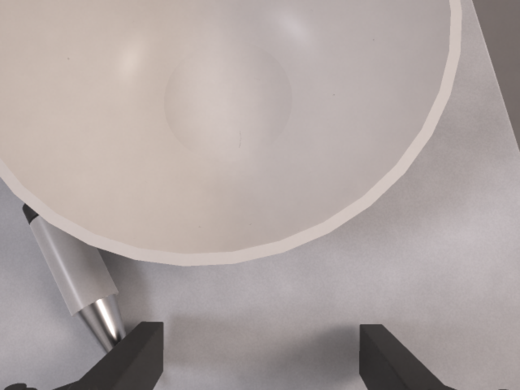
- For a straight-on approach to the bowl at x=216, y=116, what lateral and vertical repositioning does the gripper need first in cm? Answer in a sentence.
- Before approaching the bowl, the arm must first move 2.0 centimetres to the left and 9.2 centimetres up.
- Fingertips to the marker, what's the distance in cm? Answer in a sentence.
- The straight-line distance between the gripper tips and the marker is 7.2 centimetres.
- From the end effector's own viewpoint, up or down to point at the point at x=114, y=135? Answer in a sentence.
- In the camera picture, the jaws need to travel toward the point at x=114, y=135 by going up.
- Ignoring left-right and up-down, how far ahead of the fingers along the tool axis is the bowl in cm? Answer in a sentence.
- The remaining forward travel before the fingers are even with the bowl is 2.2 centimetres.
